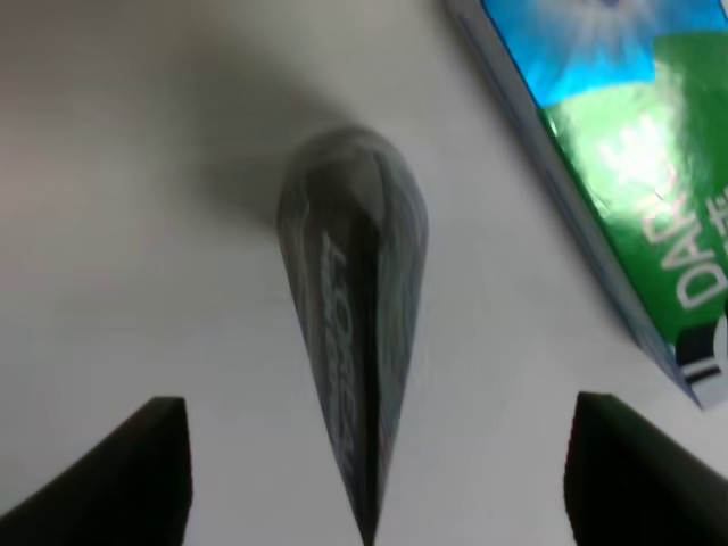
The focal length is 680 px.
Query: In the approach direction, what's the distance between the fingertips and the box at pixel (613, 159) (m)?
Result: 0.102
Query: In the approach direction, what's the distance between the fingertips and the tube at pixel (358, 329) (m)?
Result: 0.017
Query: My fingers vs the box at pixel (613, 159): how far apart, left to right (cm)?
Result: right 7.0
